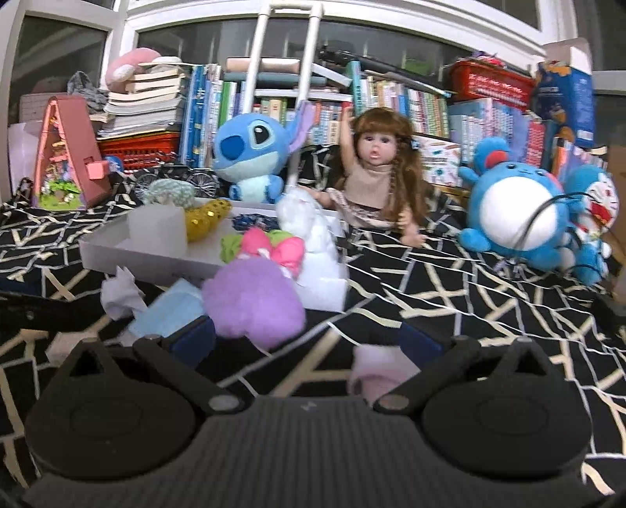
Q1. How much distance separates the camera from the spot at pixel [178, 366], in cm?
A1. Approx. 7 cm

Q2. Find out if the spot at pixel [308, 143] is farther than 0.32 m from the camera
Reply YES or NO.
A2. YES

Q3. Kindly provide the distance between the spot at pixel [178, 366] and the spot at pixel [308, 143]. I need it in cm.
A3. Approx. 58 cm

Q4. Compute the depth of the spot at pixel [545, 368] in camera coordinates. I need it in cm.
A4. Approx. 6 cm

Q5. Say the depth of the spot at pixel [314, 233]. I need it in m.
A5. Approx. 0.36 m

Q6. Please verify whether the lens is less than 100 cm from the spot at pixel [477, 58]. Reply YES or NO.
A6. YES

